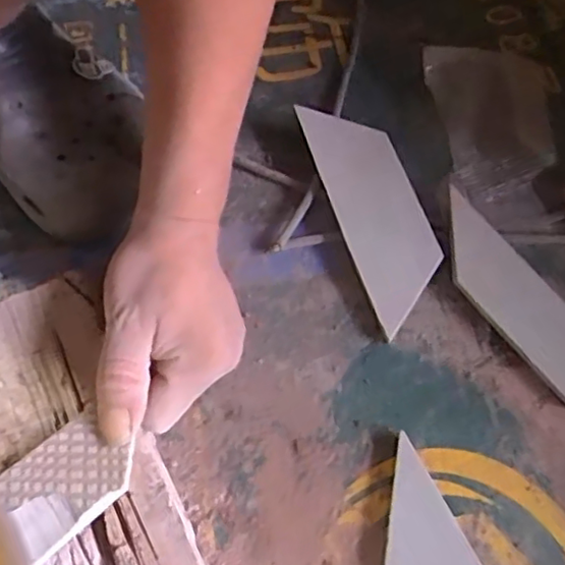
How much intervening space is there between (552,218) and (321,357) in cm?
18.6

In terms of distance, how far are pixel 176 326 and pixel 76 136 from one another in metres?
0.173

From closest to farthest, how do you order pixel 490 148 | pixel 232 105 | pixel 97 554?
pixel 97 554 → pixel 232 105 → pixel 490 148

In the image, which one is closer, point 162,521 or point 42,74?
point 162,521

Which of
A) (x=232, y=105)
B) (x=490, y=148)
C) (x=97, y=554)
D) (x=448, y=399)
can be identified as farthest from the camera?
(x=490, y=148)

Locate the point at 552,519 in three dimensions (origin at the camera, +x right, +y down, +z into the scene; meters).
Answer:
(0.150, 0.131, 0.363)

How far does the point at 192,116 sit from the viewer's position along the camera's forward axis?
340mm

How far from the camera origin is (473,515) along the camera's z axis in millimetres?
363

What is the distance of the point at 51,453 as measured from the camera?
0.323 metres

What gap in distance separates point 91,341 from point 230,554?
0.136 m

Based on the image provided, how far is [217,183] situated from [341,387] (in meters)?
0.144

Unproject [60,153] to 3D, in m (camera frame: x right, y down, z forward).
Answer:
(-0.145, -0.085, 0.418)

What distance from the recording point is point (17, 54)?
0.413 m

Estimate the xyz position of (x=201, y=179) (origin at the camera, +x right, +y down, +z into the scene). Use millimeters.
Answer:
(-44, -56, 348)

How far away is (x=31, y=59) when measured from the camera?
0.420 m

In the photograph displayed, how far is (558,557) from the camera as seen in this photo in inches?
13.94

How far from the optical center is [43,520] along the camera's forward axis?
31.2 cm

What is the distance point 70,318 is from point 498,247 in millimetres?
269

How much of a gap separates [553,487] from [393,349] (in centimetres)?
11.7

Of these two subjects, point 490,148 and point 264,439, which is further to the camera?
point 490,148

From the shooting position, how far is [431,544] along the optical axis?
348 millimetres

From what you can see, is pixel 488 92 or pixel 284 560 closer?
pixel 284 560

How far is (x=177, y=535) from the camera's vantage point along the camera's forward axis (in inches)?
12.41
